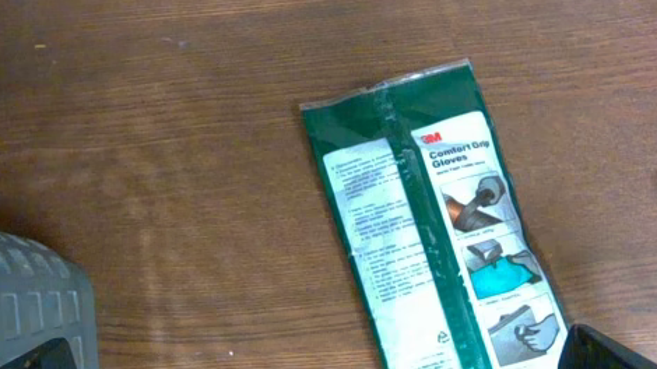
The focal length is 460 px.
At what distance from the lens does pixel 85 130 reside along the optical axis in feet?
1.229

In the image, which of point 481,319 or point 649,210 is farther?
point 649,210

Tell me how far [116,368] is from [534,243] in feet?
1.100

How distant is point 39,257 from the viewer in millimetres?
286

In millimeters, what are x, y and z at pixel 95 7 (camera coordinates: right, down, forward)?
(-206, -156, 395)

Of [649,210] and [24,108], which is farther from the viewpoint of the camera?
[24,108]

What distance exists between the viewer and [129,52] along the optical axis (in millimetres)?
386

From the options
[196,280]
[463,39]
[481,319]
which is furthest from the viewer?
[463,39]

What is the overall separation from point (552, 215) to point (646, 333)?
106 mm

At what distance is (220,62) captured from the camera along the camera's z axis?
0.382m

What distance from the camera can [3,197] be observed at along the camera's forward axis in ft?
1.200

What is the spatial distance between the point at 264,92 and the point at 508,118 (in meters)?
0.196

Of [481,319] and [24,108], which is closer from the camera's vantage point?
[481,319]

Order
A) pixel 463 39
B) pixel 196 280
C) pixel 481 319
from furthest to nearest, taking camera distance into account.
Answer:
pixel 463 39 → pixel 196 280 → pixel 481 319

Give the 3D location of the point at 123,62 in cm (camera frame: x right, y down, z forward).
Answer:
(-17.6, -10.5, 38.5)

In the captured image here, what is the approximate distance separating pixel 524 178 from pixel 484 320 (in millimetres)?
114

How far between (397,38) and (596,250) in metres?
0.226

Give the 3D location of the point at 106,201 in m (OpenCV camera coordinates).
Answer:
(-0.182, 0.014, 0.363)

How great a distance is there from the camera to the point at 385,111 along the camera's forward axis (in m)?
0.361

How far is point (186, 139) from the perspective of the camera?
37.1 cm

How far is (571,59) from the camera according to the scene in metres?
0.373

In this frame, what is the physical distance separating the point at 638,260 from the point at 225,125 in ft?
1.094

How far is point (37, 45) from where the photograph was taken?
1.280 feet
